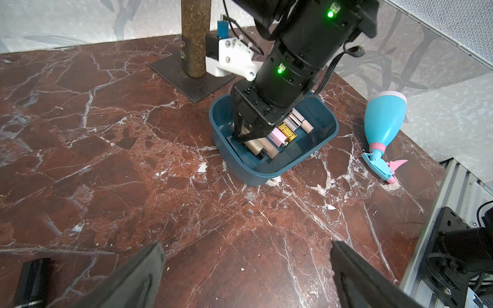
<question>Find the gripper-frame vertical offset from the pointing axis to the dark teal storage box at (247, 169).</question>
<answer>down by 4.2 cm</answer>
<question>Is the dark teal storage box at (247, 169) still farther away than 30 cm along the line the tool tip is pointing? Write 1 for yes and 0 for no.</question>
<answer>0</answer>
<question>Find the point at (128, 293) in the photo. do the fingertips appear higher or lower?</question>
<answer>higher</answer>
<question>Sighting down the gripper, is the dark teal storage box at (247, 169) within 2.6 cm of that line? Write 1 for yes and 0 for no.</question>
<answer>0</answer>
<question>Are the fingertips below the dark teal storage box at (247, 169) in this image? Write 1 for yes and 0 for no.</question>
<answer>1</answer>
